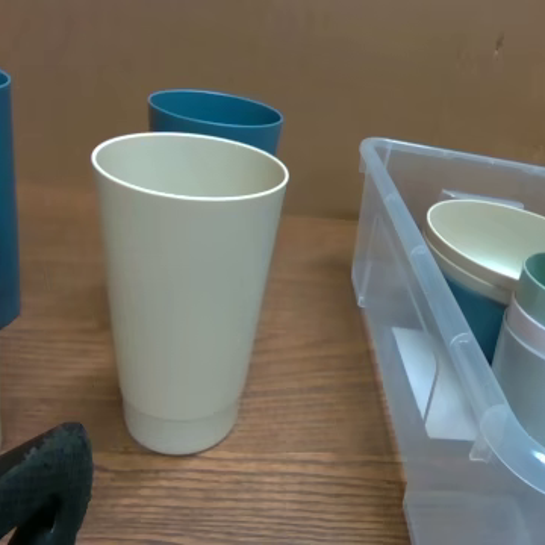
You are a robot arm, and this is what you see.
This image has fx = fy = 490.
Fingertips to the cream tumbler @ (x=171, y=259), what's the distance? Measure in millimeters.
140 millimeters.
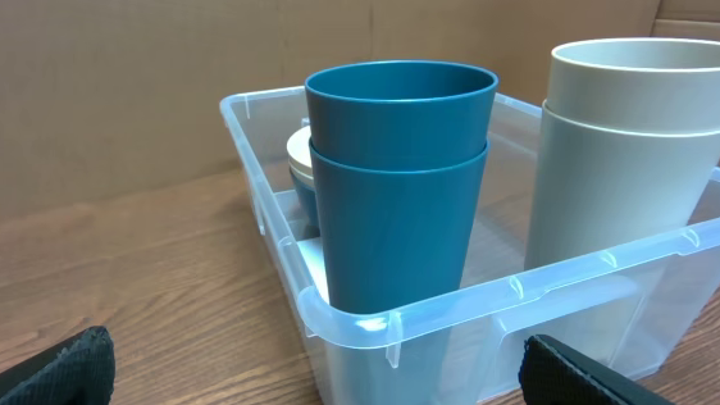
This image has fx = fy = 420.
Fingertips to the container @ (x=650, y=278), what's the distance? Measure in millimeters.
210 millimeters.
